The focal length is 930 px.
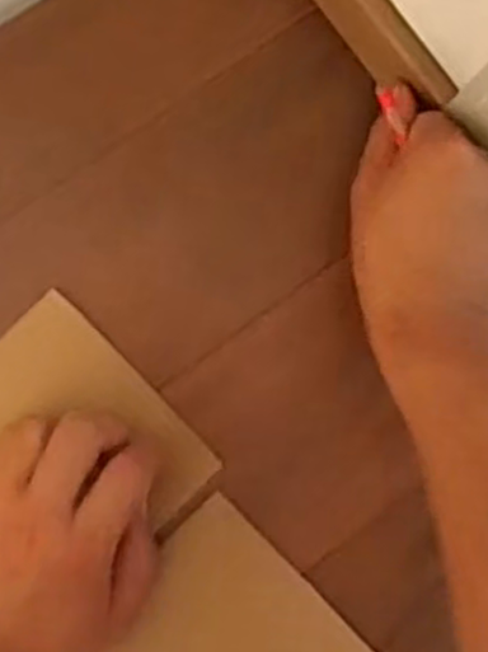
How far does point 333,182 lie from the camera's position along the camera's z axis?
0.506 metres

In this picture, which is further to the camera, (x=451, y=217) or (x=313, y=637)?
(x=313, y=637)

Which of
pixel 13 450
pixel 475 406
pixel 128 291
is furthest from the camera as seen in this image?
pixel 128 291

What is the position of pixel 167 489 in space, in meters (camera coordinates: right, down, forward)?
(-0.040, 0.085, 0.494)

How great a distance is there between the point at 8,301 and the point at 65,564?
0.466 ft

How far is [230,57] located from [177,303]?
5.52 inches

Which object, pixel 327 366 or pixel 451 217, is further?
pixel 327 366

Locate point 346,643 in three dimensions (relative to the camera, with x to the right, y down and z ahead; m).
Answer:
(0.053, 0.163, 0.499)

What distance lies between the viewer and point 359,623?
501 mm

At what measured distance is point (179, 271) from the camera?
50.1 cm

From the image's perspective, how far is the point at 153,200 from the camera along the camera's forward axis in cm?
50.0

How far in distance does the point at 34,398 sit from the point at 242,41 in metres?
0.225

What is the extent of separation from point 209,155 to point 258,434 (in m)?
0.153

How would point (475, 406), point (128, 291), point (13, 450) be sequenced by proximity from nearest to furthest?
point (475, 406)
point (13, 450)
point (128, 291)

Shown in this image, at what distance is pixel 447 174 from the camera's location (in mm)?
430

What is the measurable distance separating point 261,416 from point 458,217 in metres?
0.153

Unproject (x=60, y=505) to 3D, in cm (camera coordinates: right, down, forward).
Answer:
(-8.5, 8.3, 44.4)

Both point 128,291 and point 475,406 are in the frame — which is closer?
point 475,406

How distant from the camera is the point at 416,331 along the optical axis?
16.93 inches

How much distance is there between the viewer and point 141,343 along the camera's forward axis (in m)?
0.498

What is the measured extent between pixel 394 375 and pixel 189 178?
0.159 m

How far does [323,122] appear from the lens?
1.659 feet

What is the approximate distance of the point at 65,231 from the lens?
0.495 meters
